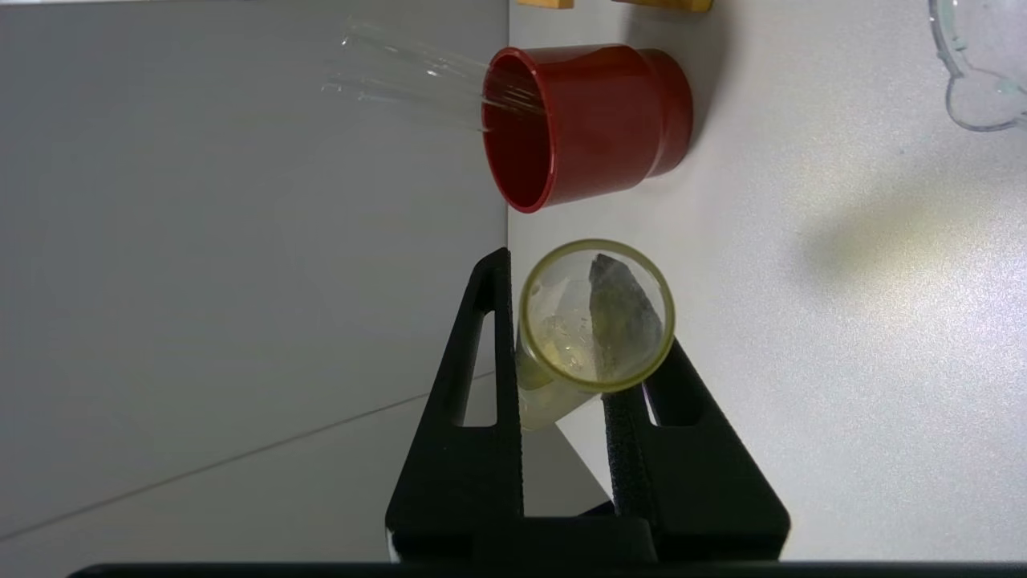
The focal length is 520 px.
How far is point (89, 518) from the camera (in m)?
0.490
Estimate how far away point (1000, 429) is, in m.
0.177
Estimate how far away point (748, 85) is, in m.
0.237
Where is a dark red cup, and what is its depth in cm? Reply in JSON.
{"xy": [572, 153], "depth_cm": 24.2}
